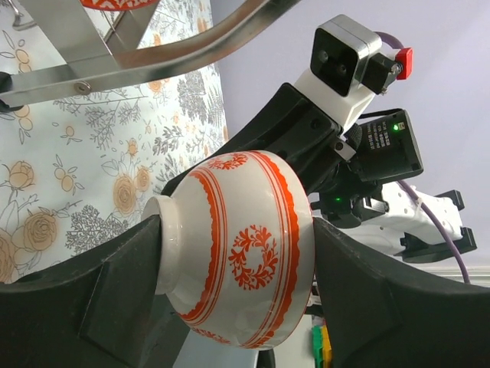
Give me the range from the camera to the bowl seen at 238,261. 13 cm.
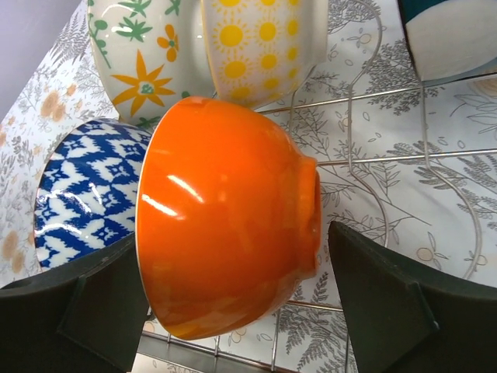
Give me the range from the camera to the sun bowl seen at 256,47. 15 cm.
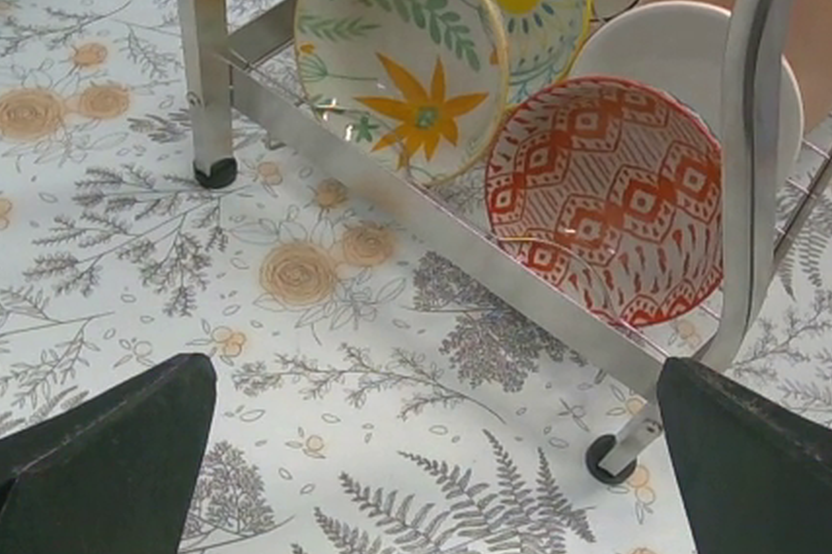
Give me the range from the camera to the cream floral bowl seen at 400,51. 40 cm.
